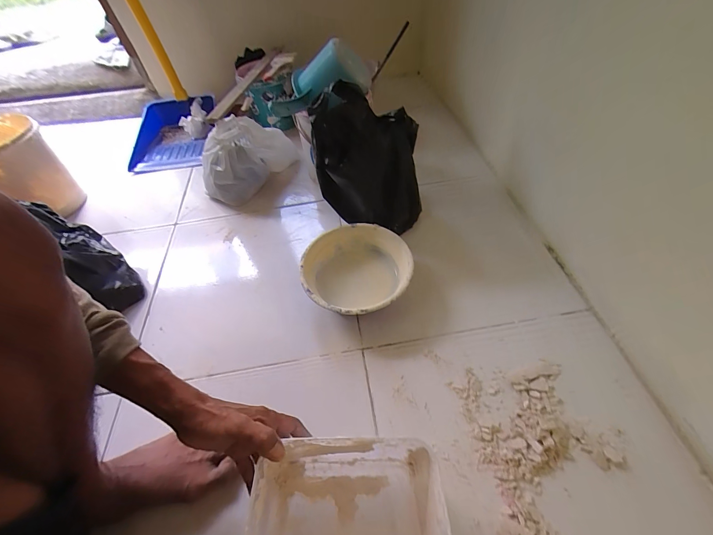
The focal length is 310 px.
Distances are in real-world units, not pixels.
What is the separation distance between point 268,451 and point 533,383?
38.4 centimetres

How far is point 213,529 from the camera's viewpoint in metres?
0.388

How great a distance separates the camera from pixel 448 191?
2.518 ft

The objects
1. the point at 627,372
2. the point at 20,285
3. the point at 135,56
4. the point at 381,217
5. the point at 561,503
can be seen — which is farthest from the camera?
the point at 135,56

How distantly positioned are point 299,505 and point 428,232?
1.759ft

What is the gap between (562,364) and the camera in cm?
48.6

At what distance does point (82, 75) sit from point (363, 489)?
1.684 m

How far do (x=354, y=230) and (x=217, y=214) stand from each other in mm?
379

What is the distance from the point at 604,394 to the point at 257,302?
23.74 inches

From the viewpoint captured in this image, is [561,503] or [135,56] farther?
[135,56]

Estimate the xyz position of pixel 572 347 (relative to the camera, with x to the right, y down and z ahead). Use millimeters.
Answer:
(349, 129, 504)

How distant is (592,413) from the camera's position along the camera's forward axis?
0.441m

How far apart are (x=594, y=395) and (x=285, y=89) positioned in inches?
40.15

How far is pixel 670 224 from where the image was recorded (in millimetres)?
699

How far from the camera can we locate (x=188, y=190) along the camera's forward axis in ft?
2.734

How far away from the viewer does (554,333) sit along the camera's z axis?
0.520 metres

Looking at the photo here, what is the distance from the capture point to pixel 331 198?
0.652 meters

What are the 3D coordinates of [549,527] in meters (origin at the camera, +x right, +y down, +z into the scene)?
(0.229, 0.307, 0.368)

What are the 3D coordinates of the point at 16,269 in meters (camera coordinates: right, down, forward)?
(-0.200, 0.001, 0.183)

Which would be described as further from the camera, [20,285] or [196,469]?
[196,469]

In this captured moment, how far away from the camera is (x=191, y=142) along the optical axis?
3.351ft

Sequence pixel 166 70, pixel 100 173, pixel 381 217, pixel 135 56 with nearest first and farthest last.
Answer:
pixel 381 217 < pixel 166 70 < pixel 135 56 < pixel 100 173

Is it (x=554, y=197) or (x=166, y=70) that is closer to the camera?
(x=554, y=197)
